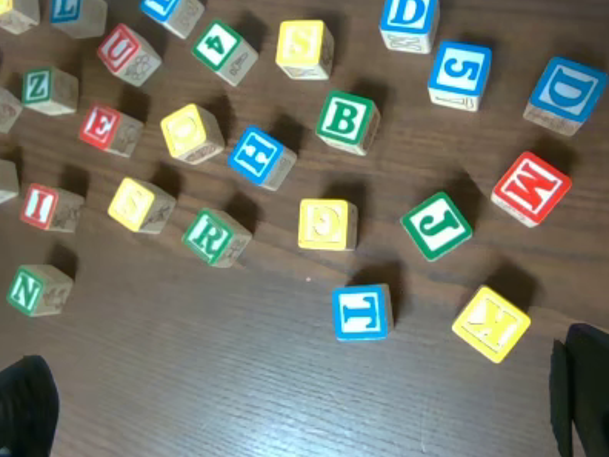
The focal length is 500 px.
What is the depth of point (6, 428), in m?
0.080
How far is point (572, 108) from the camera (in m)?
0.266
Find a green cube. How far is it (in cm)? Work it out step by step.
Pixel: (437, 226)
Opposite edges: (420, 203), (452, 248)
Apparent size = √((452 - 420)² + (248 - 203)²) = 55 px
Physical size ≈ 3.1 cm
Depth = focal length · physical size / apparent size = 500 · 3.1 / 55 = 28.2 cm
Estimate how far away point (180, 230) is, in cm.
37.2
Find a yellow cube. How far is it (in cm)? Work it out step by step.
Pixel: (491, 323)
Opposite edges: (474, 346), (508, 302)
Apparent size = √((508 - 474)² + (346 - 302)²) = 56 px
Physical size ≈ 3.0 cm
Depth = focal length · physical size / apparent size = 500 · 3.0 / 56 = 26.8 cm
